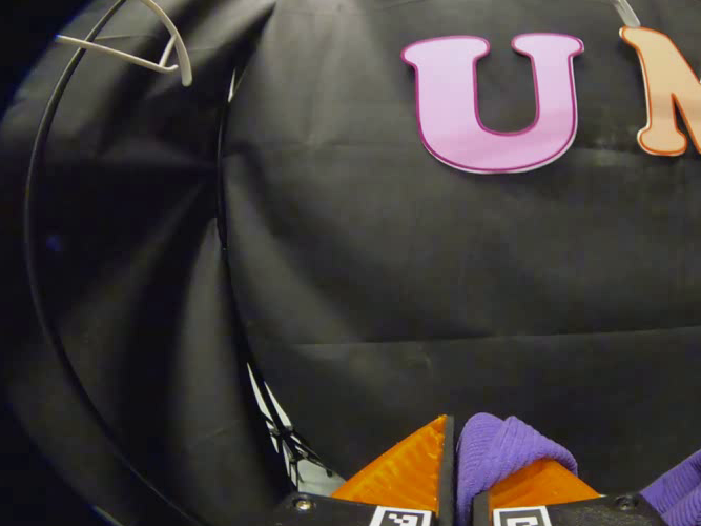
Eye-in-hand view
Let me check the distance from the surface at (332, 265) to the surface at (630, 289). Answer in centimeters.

46.3

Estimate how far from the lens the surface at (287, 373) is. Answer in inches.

21.2

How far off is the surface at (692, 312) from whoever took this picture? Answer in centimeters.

33.2

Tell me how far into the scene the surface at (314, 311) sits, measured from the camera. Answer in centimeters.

51.4

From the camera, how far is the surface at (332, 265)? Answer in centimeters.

50.6

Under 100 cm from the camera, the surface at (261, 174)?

yes

